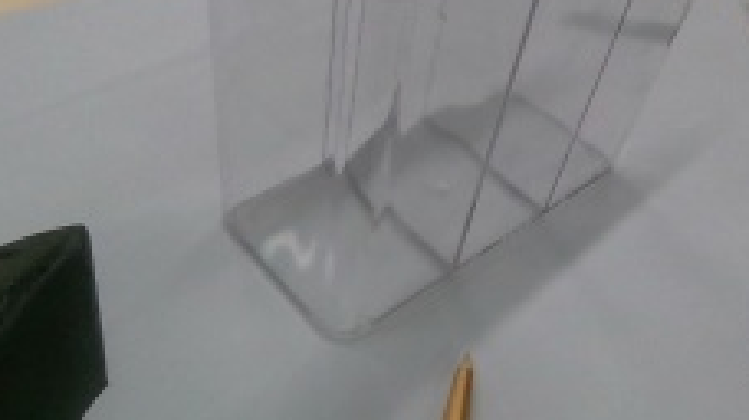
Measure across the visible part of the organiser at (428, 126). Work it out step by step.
Actual span ≈ 12.7 cm
Edges: (214, 92), (662, 55)
Span in pixels = sqrt((662 - 214)^2 + (92 - 55)^2) = 450 px
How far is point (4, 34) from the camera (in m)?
0.269
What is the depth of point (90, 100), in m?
0.248
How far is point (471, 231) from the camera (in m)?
0.196
